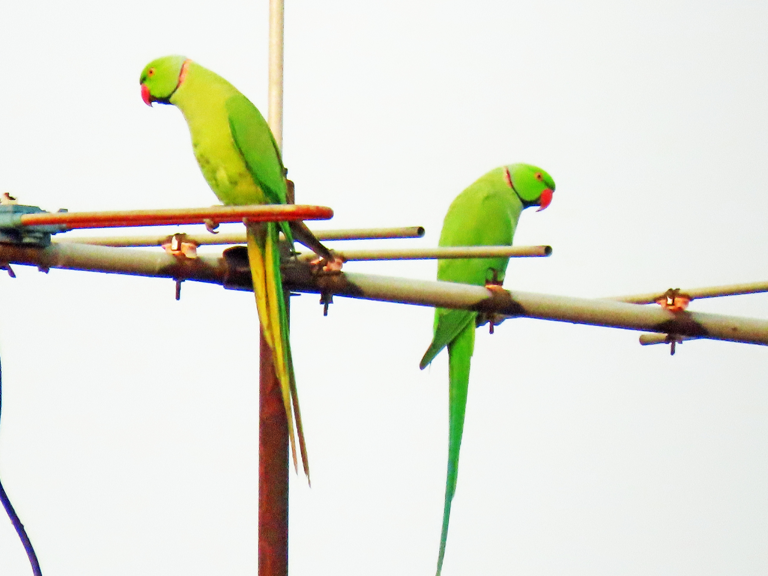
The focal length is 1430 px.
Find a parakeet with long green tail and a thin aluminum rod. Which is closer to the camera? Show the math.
Parakeet with long green tail: at (238, 182), depth ≈ 142.5 cm
Thin aluminum rod: at (240, 238), depth ≈ 124.8 cm
Compare the depths: 124.8 < 142.5
Closer to the camera: thin aluminum rod
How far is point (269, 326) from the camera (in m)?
1.241
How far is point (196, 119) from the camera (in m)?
1.474
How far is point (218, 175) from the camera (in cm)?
143.9
